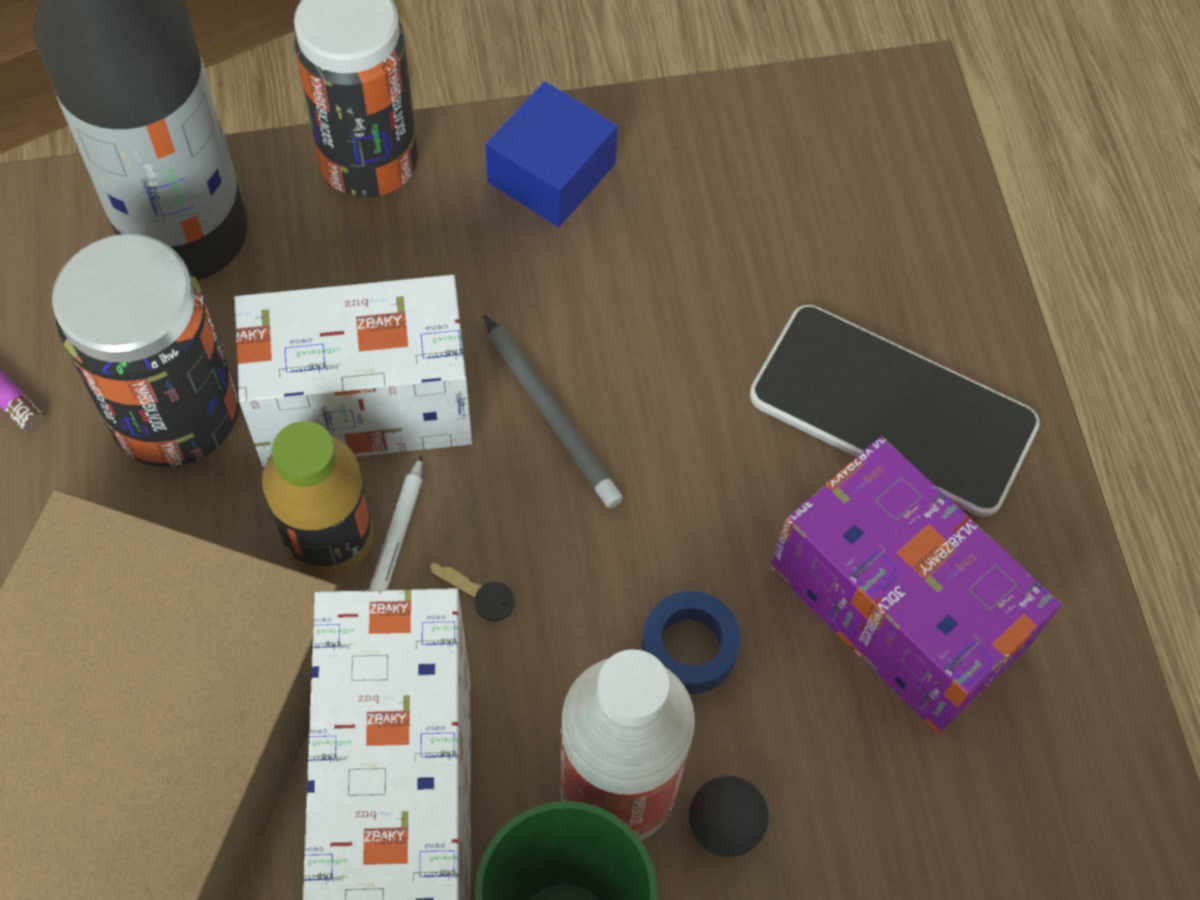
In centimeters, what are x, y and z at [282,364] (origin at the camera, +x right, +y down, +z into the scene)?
(-16.5, -4.4, 88.5)

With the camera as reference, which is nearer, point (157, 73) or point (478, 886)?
point (478, 886)

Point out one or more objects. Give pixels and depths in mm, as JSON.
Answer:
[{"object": "ball", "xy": [728, 816], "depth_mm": 831}, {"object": "bottle", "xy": [626, 739], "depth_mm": 736}]

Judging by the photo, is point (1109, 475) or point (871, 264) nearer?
point (871, 264)

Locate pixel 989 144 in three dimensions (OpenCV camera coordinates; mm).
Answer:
(500, -392, 2186)

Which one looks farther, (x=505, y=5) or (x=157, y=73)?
(x=505, y=5)

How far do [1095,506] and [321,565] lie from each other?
1.406 feet

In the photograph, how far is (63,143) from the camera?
7.046 ft

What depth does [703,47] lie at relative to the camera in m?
2.240

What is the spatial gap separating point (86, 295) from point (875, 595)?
41.8 centimetres

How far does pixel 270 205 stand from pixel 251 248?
32 millimetres

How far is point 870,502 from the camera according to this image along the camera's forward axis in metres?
0.872

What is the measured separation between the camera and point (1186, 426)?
2.019m

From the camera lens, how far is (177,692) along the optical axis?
81.7 centimetres

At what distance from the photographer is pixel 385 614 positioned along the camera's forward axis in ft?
2.516

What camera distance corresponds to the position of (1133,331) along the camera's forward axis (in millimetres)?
2073

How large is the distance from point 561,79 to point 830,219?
124.6 centimetres

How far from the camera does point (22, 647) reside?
2.704ft
